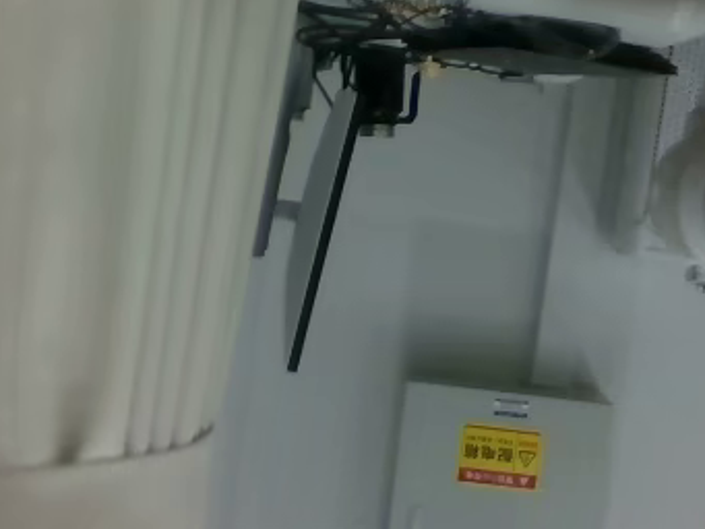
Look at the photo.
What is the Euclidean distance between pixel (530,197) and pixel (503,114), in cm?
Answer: I'd say 23.7 cm.
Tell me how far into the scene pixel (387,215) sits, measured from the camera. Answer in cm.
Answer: 344.7 cm, roughly.
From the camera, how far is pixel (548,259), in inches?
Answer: I'd estimate 134.9 in.
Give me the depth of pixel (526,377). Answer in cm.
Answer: The depth is 346.3 cm.
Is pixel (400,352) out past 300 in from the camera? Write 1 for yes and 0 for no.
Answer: 0
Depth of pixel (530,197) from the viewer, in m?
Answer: Roughly 3.413 m.
